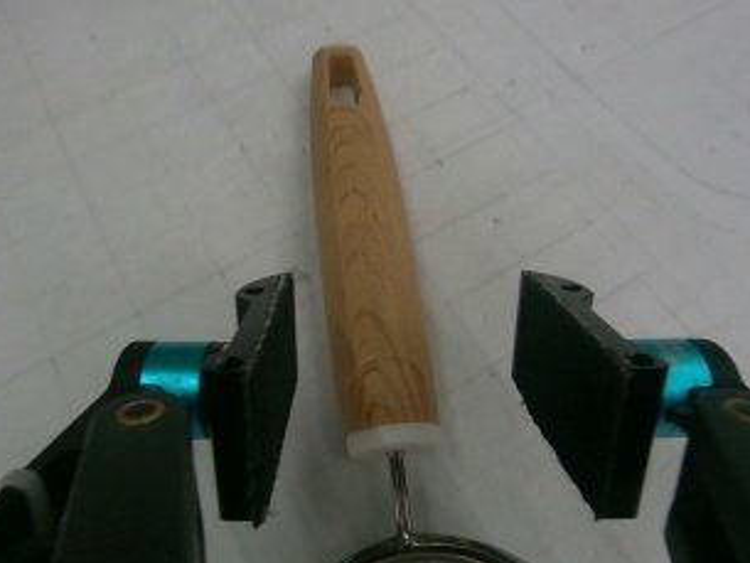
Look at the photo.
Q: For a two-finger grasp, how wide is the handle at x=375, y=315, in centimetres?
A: 2.2
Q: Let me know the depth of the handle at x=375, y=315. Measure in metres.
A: 0.117
